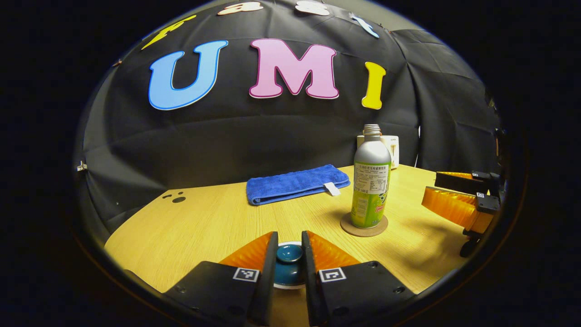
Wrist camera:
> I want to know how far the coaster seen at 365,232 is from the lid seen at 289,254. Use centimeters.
It's about 17.1 centimeters.
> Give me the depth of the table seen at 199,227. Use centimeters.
The depth is 27.1 centimeters.
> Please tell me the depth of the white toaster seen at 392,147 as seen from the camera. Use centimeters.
Its depth is about 50.1 centimeters.
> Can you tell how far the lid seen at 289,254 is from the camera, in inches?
4.2 inches or so.
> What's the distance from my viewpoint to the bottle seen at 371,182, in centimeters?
Approximately 19.4 centimeters.
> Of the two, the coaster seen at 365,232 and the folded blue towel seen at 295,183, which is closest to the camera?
The coaster is in front.
